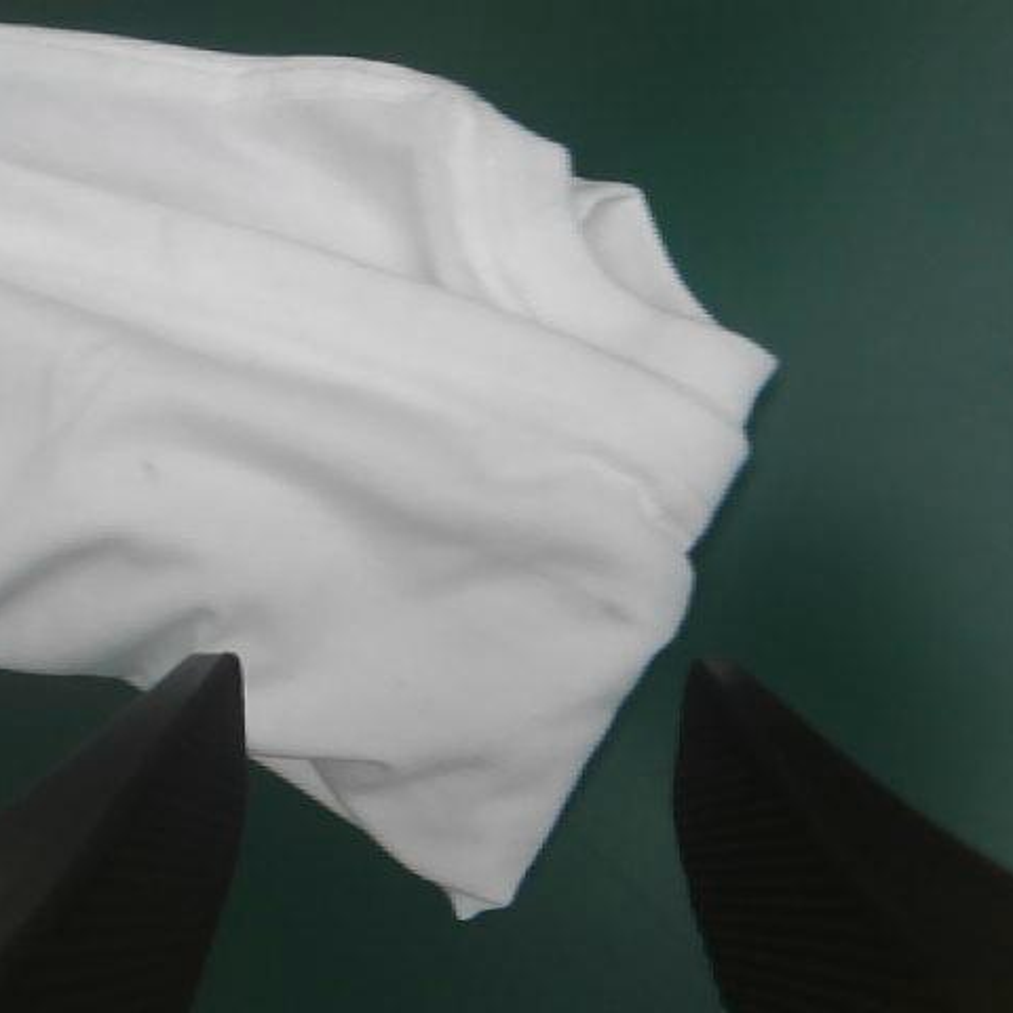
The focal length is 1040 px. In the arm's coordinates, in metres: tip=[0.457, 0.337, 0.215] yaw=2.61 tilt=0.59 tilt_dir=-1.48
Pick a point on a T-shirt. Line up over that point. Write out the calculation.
T-shirt: pixel (243, 421)
Where the gripper would land: (643, 658)
Error right in the image ≈ -0.090 m
Error up in the image ≈ 0.053 m
Image right, in the arm's axes = (cos(yaw), sin(yaw)) = (cos(2.61), sin(2.61)) = (-0.862, 0.507)
Image up, in the arm's axes = (-sin(yaw), cos(yaw)) = (-0.507, -0.862)
Move = error right × image right + error up × image up = -0.090 × (-0.862, 0.507) + 0.053 × (-0.507, -0.862) = (0.051, -0.091) m
Target = tip + move = (0.457, 0.337) + (0.051, -0.091) = (0.508, 0.246) m
Length of the move = √(0.051² + (-0.091)²) = 0.104 m
Lined up already (within 0.02 m)? 0.104 ≥ 0.02, so no
